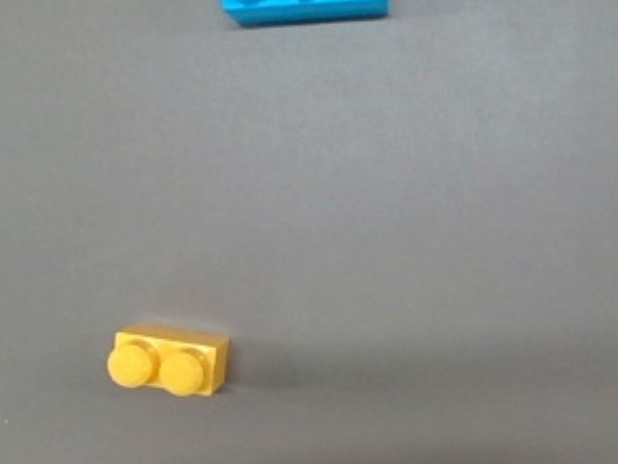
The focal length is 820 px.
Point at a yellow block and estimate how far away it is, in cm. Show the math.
Location: (183, 361)
Opposite edges: (112, 351), (225, 369)
Size in the image = √((225 - 112)² + (369 - 351)²) = 114 px
Real size ≈ 6.8 cm
Distance from the camera = focal length · real size / size in the image = 820 · 6.8 / 114 = 48.9 cm
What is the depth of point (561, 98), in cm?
50.2
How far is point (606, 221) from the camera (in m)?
0.513
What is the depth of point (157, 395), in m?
0.540
